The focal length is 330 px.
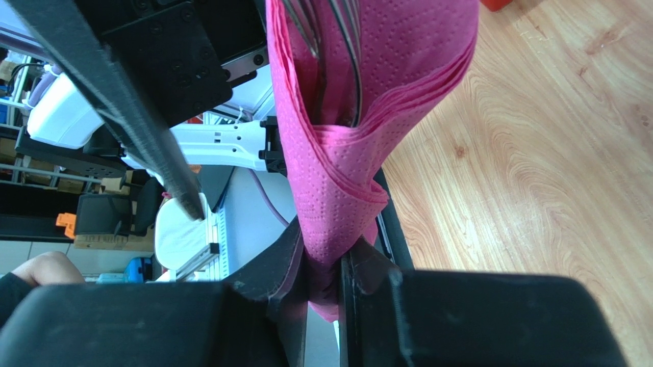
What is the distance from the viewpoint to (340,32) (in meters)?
0.072

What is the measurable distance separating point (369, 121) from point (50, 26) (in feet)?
0.376

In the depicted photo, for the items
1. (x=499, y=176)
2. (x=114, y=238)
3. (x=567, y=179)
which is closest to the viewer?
(x=567, y=179)

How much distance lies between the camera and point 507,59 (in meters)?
0.384

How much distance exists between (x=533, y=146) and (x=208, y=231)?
82.2 cm

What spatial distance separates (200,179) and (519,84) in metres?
0.898

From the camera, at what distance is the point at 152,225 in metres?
3.421

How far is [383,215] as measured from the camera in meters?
0.483

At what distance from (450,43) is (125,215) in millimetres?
4002

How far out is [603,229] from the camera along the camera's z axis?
29.2 cm

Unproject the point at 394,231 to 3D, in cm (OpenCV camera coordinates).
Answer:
(10.1, 6.9, 46.4)

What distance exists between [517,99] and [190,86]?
1.160ft

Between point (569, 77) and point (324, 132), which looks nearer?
point (324, 132)

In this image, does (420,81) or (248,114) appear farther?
(248,114)

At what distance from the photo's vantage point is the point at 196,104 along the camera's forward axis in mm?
171

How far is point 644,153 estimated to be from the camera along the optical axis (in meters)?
0.281

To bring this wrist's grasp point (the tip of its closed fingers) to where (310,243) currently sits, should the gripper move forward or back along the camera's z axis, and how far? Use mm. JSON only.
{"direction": "back", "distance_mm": 50}

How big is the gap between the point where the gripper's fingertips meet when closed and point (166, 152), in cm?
7.0

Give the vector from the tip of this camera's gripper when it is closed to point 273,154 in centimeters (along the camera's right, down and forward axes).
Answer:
(-6.7, -5.6, 31.1)

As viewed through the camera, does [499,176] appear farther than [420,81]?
Yes

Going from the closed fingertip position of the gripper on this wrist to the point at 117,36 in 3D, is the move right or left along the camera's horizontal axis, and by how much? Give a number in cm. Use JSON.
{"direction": "left", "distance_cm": 8.3}

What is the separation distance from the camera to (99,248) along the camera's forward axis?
11.143 feet

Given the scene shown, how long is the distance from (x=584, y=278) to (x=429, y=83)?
0.329 metres

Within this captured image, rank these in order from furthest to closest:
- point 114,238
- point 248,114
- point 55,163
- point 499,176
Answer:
1. point 114,238
2. point 248,114
3. point 55,163
4. point 499,176

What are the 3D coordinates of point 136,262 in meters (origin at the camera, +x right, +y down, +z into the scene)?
(-2.111, 0.917, 3.719)

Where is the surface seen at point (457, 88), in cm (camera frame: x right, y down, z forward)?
(17.7, -12.2, 42.7)

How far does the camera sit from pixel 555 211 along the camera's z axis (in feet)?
1.055
